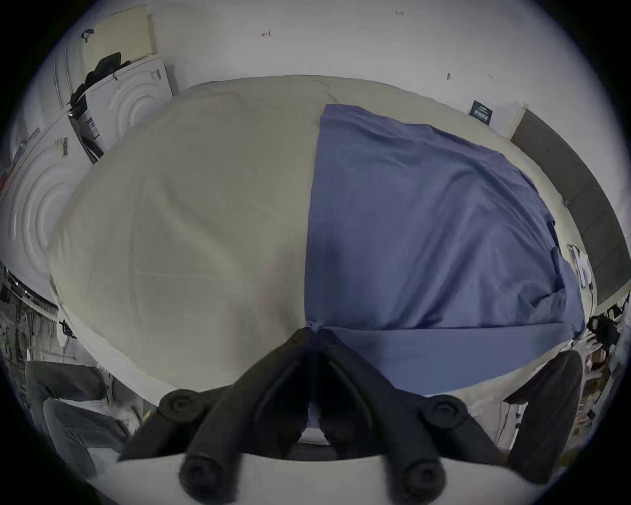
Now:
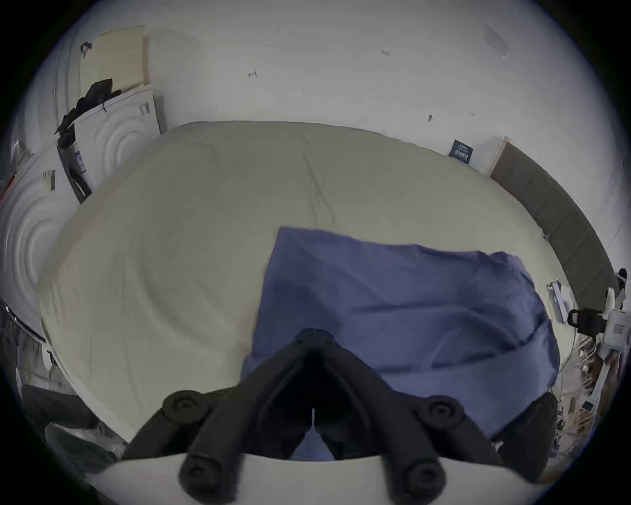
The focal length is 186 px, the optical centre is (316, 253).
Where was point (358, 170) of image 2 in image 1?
[379, 105]
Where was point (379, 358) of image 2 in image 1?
[422, 242]
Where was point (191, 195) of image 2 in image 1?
[214, 122]
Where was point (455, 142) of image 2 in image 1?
[475, 103]
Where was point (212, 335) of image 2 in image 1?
[233, 213]
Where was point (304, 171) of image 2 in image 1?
[327, 101]
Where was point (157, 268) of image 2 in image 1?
[178, 174]
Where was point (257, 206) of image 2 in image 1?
[283, 121]
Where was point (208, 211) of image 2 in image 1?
[233, 128]
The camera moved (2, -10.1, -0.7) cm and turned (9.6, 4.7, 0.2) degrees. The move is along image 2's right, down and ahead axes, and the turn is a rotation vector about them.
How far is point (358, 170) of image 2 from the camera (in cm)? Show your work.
Match in image 1: (379, 105)
Lens distortion: too large to triangulate
Depth by eye: about 43.5 cm
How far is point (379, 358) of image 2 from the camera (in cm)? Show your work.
Match in image 1: (422, 242)
Lens distortion: too large to triangulate
Depth by eye: about 18.0 cm
